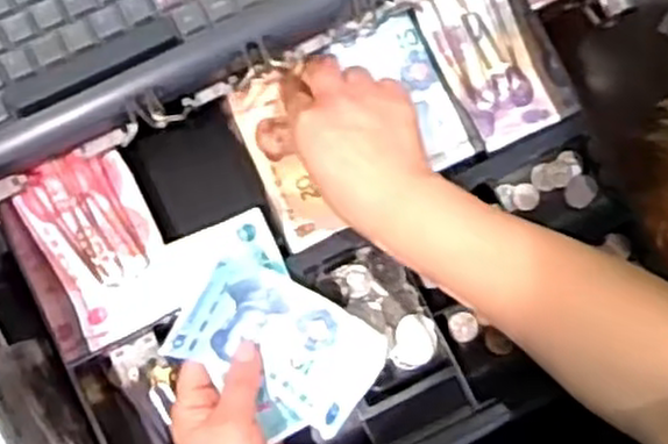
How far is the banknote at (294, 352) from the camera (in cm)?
52.4
